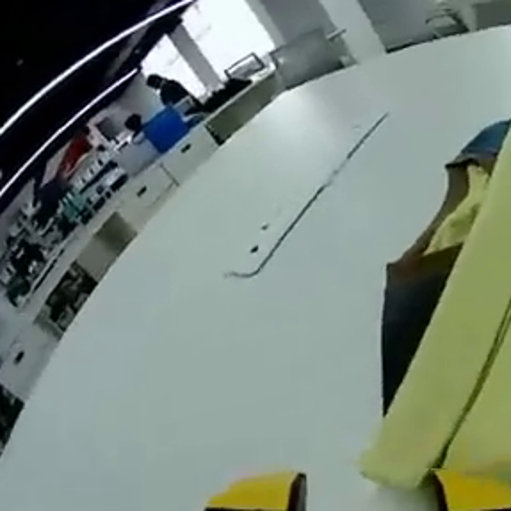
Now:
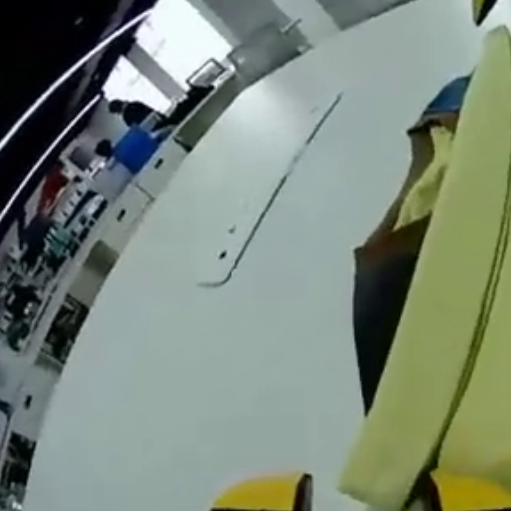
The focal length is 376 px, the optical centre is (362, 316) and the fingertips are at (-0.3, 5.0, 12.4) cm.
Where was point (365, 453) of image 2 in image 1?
[381, 445]
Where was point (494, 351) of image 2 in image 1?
[505, 372]
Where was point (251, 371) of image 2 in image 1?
[273, 362]
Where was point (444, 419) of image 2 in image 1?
[454, 424]
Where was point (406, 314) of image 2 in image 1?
[431, 328]
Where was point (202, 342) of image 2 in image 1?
[223, 329]
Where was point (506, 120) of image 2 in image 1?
out of view
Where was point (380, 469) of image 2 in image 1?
[394, 460]
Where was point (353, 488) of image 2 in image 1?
[370, 473]
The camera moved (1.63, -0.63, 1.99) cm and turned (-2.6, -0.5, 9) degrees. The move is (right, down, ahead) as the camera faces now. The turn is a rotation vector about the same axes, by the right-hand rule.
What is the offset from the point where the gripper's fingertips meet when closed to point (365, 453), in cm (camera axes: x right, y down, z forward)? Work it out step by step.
Same point in image 1: (381, 445)
Lens distortion: small
Corrected for the turn = (381, 445) rotated by (2.6, 0.5, -9) degrees = (402, 422)
Parallax in x = 402 - 365 = 37 px
Pixels from centre = 402 - 362 = 40 px
Depth = (focal length * move right - pixels from centre * move ahead) / parallax = (376 * 1.63 - 40 * 1.99) / 37 = (612.88 - 79.6) / 37 = 533.28 / 37 = 14.4 cm
Right of the camera ≈ 0.1 cm
Down from the camera ≈ 5.5 cm
From the fingertips = (right, down, depth) - fingertips = (0.1, 5.5, 14.4) - (-0.3, 5.0, 12.4) = (0.4, 0.5, 2.0) cm
If I closed now, would that point be between the fingertips? no
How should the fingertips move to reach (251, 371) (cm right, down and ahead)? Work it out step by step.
Same point in image 1: (273, 362)
Lens distortion: small
Corrected for the turn = (273, 362) rotated by (2.6, 0.5, -9) degrees = (284, 358)
Parallax in x = 284 - 251 = 33 px
Pixels from centre = 284 - 362 = -78 px
Depth = (focal length * move right - pixels from centre * move ahead) / parallax = (376 * 1.63 - (-78) * 1.99) / 33 = (612.88 - (-155.22)) / 33 = 768.1 / 33 = 23.3 cm
Right of the camera ≈ -7.1 cm
Down from the camera ≈ 3.5 cm
From the fingertips = (right, down, depth) - fingertips = (-7.1, 3.5, 23.3) - (-0.3, 5.0, 12.4) = (-6.8, -1.5, 10.9) cm
If I closed now, would that point be between the fingertips? no
